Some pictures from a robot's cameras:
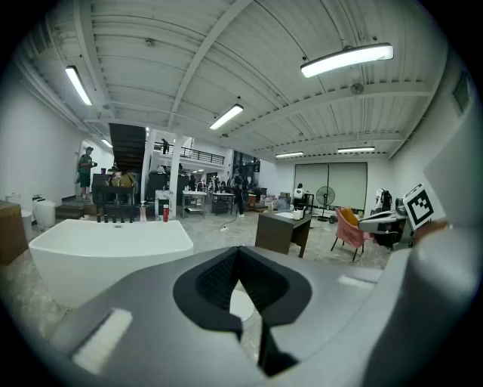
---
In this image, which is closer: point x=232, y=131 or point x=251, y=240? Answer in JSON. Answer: {"estimate": "point x=251, y=240"}
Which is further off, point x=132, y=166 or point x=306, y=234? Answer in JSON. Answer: {"estimate": "point x=132, y=166"}
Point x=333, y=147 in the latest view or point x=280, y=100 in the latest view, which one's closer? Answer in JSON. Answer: {"estimate": "point x=280, y=100 in the latest view"}
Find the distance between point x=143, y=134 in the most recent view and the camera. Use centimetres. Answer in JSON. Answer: {"estimate_cm": 288}
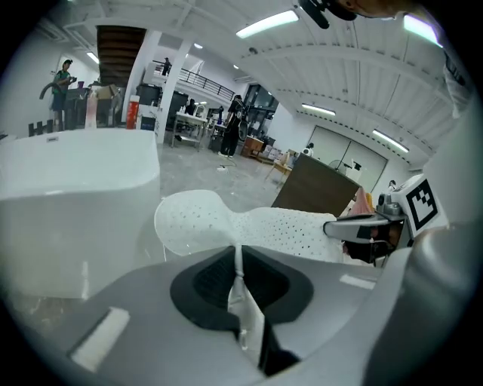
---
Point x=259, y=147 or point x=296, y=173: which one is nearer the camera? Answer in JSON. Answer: {"estimate": "point x=296, y=173"}
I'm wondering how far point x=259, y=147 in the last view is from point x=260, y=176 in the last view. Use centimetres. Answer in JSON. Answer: {"estimate_cm": 214}
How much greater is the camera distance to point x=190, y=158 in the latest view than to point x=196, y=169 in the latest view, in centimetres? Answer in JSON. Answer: {"estimate_cm": 36}
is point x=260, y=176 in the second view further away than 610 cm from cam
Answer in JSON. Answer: {"estimate": false}
